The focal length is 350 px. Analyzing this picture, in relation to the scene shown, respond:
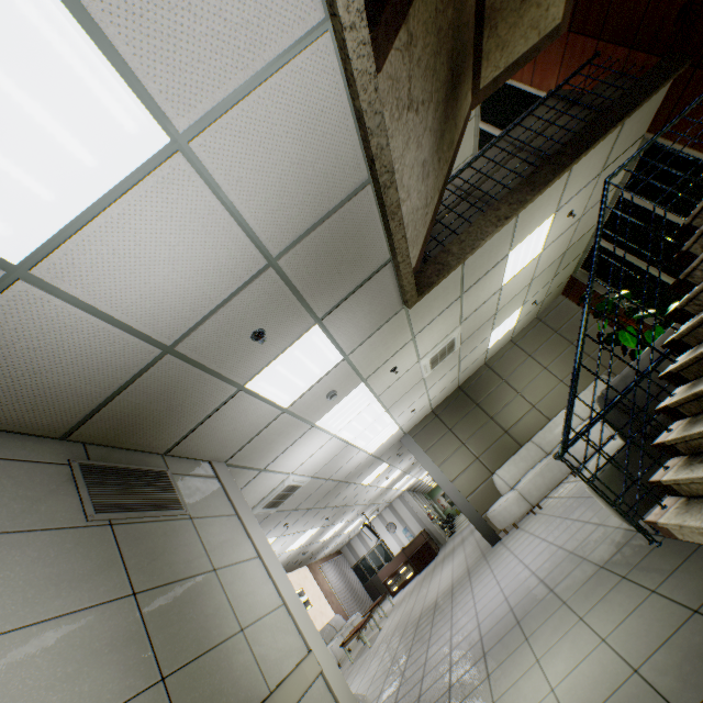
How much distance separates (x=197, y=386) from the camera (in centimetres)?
305

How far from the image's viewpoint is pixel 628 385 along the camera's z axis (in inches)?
143

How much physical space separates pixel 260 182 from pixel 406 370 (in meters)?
4.60

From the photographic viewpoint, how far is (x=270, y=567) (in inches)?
139

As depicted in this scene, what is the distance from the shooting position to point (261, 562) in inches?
138

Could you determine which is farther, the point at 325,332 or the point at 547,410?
the point at 547,410

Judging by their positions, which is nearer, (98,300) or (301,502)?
(98,300)

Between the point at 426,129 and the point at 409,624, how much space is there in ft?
32.2

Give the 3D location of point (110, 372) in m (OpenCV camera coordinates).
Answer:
(-1.65, 0.15, 2.41)

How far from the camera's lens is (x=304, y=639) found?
3.17 metres

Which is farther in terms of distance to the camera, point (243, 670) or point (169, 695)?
point (243, 670)

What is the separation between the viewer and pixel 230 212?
218 centimetres

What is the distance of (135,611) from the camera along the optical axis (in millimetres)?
2096

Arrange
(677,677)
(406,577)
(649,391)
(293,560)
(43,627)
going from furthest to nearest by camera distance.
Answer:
(406,577), (293,560), (649,391), (677,677), (43,627)

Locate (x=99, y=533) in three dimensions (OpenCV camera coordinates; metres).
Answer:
(-1.63, 1.17, 2.27)

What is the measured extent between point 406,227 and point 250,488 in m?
4.36

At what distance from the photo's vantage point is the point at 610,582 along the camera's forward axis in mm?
3055

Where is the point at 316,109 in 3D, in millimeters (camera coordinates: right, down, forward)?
(-203, -1423, 2064)

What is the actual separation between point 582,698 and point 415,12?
16.0 feet

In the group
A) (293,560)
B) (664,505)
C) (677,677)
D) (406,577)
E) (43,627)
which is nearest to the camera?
(43,627)

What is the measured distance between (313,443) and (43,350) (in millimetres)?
4202

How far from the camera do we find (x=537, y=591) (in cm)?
409

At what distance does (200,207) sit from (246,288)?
2.38ft
